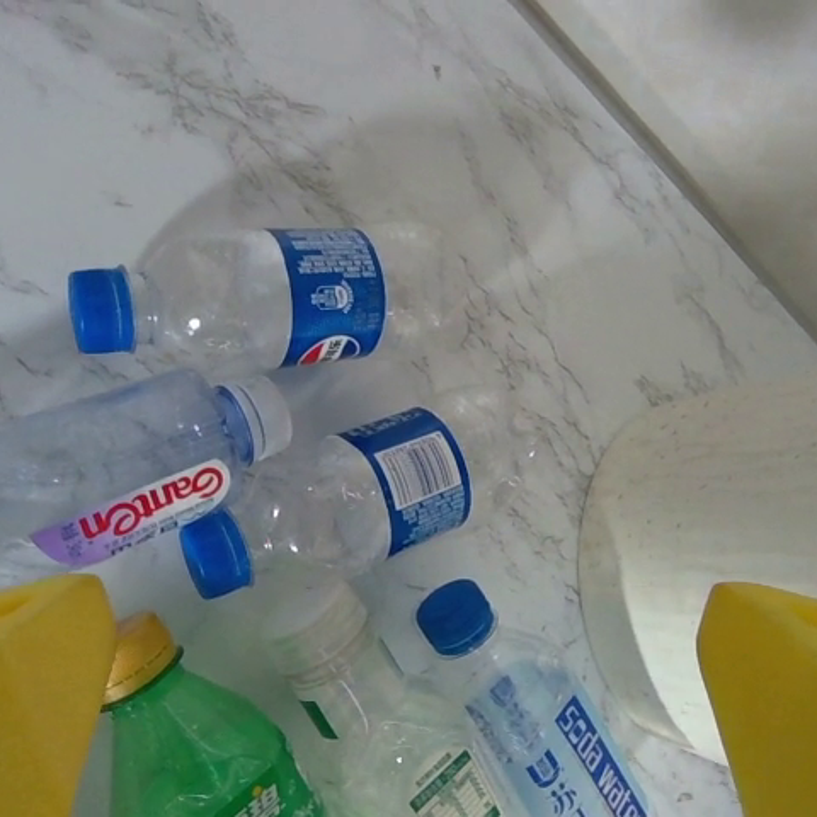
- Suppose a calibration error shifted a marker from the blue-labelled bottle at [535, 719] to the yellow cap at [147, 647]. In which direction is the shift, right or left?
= left
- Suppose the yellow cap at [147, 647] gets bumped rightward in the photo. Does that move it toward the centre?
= yes
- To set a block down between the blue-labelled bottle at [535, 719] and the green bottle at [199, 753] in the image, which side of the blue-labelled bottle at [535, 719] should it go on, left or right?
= left
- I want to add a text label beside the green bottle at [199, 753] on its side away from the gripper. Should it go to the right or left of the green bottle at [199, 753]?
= left
